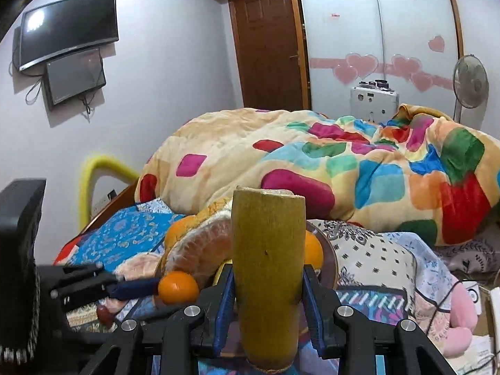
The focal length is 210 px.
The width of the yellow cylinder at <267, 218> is 3.4 cm.
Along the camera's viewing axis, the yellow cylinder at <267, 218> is 9.2 cm out.
